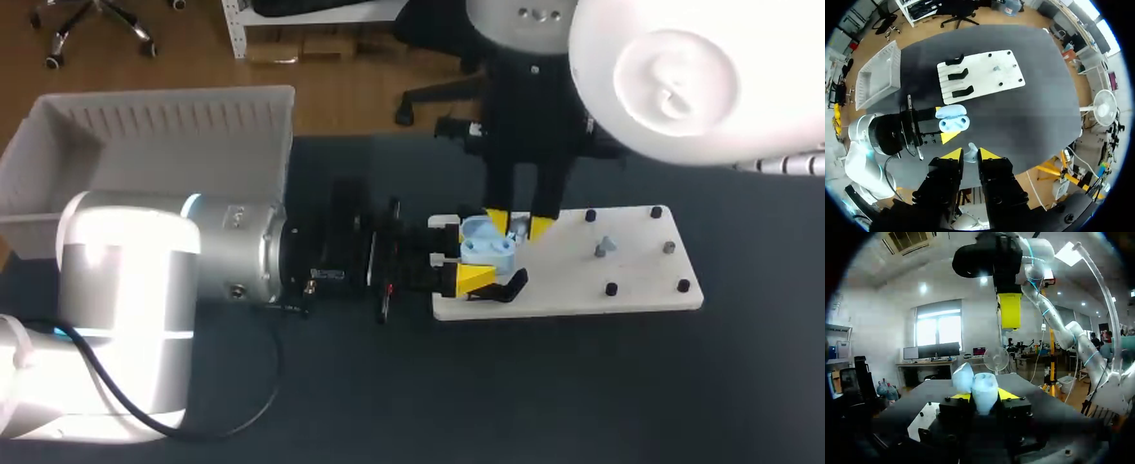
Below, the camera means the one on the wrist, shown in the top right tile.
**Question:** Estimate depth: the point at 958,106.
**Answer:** 15.4cm, roughly.

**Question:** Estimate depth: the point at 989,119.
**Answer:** 33.6cm, roughly.

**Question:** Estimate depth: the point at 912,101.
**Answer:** 33.7cm, roughly.

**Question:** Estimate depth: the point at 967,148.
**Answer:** 33.3cm, roughly.

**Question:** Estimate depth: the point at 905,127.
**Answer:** 16.3cm, roughly.

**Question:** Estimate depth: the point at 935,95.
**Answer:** 33.9cm, roughly.

